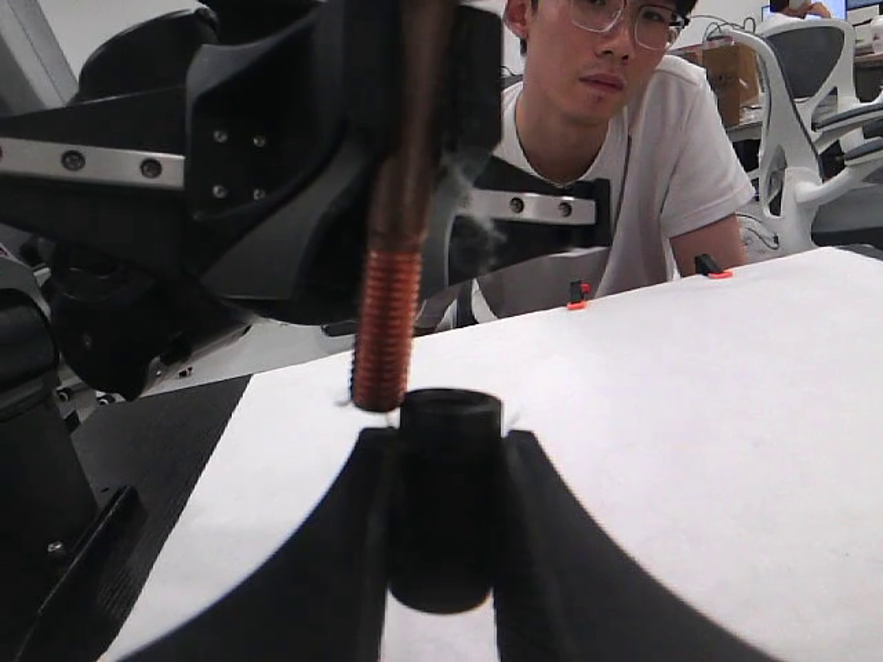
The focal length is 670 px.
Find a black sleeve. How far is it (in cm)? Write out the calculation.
Location: (443, 495)
Endpoints: (438, 614), (457, 389)
Apparent size = √((457 - 438)² + (614 - 389)²) = 226 px
Physical size ≈ 3.4 cm
Depth = focal length × physical size / apparent size = 670 × 3.4 / 226 = 10.1 cm
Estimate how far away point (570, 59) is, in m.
0.580
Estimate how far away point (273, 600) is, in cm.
6.8
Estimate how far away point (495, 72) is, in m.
0.095
